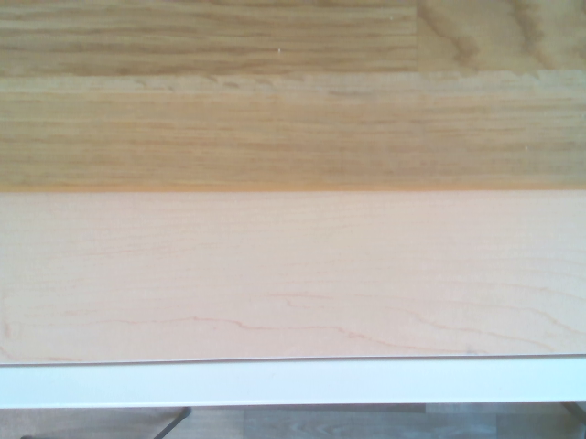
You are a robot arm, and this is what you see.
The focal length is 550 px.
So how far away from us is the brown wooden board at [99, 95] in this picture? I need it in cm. 24.3
